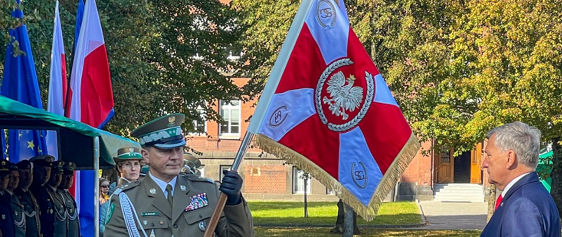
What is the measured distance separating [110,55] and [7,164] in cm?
965

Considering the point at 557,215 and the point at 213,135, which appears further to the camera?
the point at 213,135

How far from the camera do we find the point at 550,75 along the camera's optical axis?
27484mm

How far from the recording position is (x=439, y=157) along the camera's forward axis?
50562mm

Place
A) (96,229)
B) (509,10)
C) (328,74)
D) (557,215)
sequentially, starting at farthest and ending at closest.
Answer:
(509,10) → (96,229) → (328,74) → (557,215)

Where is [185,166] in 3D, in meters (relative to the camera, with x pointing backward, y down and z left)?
(-12.10, 0.59, 1.18)

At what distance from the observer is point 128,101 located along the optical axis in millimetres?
22472

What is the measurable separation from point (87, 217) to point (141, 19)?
9460 millimetres

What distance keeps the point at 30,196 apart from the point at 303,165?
5.94m

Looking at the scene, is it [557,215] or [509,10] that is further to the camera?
[509,10]

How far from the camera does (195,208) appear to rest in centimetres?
517

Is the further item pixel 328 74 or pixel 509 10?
pixel 509 10

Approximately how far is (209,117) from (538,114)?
10.8 metres

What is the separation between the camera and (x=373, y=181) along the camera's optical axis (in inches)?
255

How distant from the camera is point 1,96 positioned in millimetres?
7502

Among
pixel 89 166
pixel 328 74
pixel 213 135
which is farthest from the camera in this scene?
pixel 213 135

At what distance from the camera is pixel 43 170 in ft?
37.8

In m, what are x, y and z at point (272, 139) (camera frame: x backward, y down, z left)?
(-6.09, 0.13, 0.05)

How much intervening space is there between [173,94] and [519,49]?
33.7 feet

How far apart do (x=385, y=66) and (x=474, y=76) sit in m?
2.61

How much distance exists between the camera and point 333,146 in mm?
6391

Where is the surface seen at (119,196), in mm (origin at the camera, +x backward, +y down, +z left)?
(-5187, 412, 857)

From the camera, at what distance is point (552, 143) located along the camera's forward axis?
109 ft
